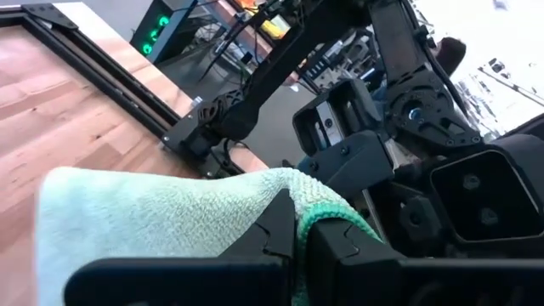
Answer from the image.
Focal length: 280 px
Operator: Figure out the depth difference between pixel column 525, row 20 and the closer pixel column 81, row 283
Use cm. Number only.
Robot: 355.6
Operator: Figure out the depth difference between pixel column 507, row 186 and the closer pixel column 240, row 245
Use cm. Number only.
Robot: 8.9
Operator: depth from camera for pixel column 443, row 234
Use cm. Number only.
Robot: 16.3
